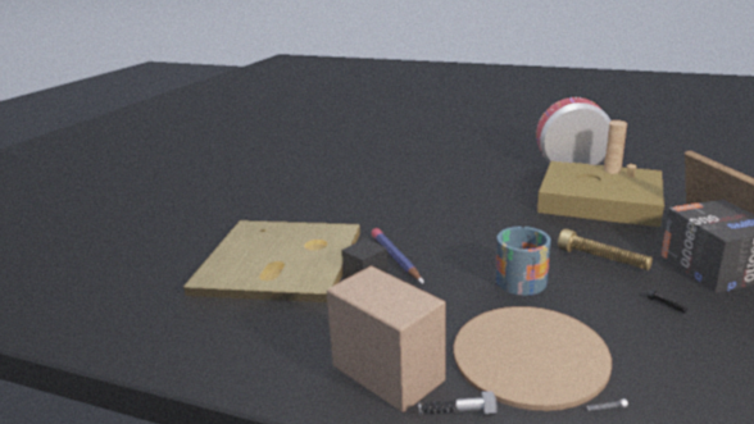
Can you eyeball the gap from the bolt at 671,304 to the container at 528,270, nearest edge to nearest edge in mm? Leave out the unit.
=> 77
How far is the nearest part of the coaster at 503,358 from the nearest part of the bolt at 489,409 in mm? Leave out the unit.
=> 5
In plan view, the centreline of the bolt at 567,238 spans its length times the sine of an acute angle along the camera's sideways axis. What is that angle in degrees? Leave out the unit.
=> 48
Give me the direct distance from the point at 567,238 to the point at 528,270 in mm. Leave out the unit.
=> 81
